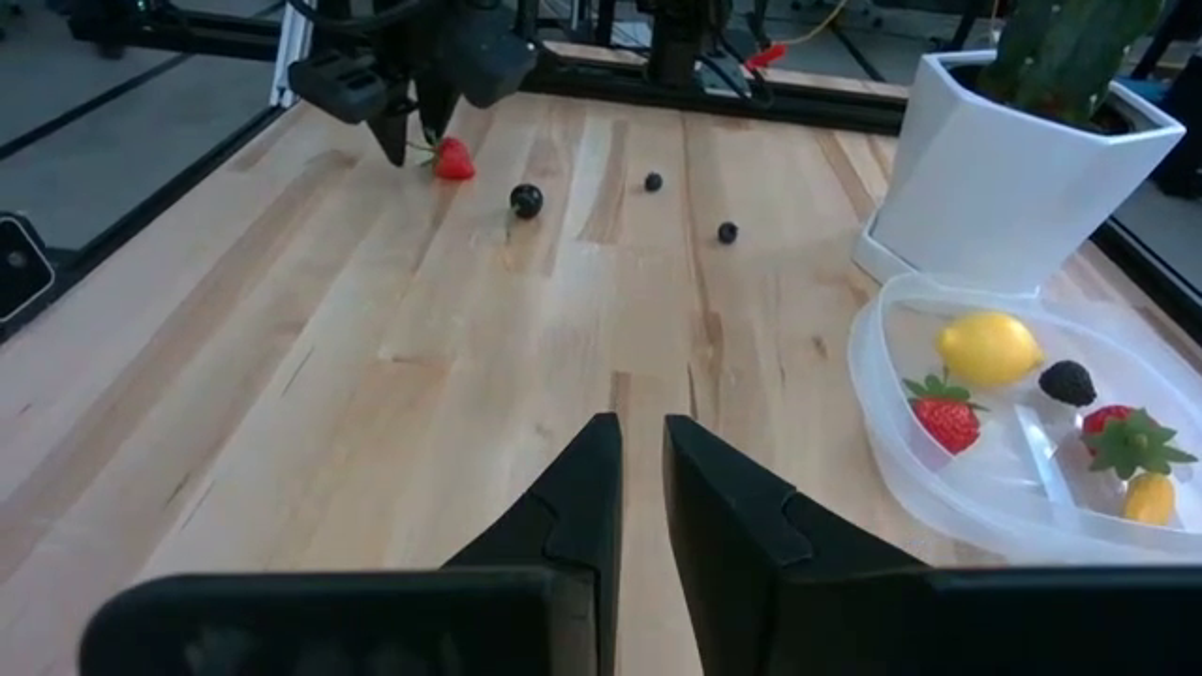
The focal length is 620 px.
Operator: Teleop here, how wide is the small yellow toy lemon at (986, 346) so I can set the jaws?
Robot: It measures about 0.047 metres.
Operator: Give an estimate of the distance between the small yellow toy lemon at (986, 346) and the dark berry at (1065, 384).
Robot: My estimate is 0.053 metres.
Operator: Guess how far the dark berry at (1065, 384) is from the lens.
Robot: Approximately 0.346 metres.
